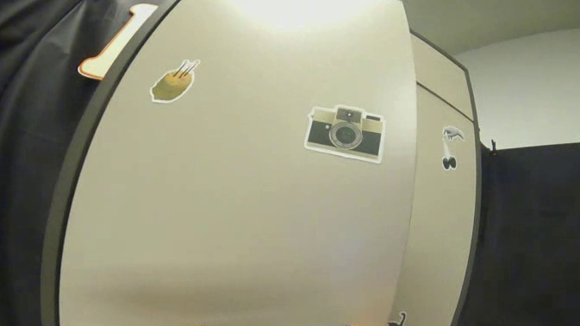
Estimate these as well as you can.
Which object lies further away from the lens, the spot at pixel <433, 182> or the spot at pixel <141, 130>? spot at pixel <433, 182>
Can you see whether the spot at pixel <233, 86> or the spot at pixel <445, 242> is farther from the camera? spot at pixel <445, 242>
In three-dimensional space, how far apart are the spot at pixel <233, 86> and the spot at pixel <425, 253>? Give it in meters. 0.277
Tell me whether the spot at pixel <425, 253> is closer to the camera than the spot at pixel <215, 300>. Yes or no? no
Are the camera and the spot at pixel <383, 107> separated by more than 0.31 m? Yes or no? no
